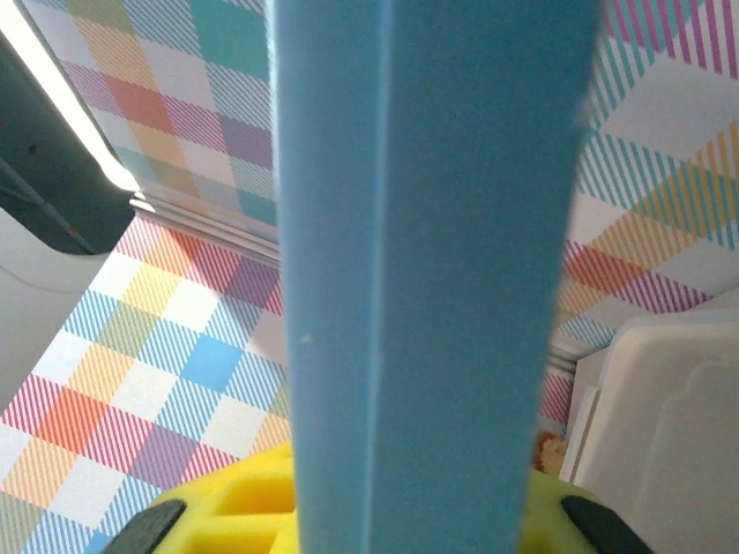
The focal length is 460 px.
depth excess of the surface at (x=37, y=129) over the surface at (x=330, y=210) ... 2.524 meters
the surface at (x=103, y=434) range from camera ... 0.771 meters
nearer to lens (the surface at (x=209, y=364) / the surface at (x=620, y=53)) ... The surface at (x=620, y=53)
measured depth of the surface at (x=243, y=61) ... 0.516 meters
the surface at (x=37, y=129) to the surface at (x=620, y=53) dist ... 3.101 meters
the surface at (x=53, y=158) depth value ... 2.660 meters
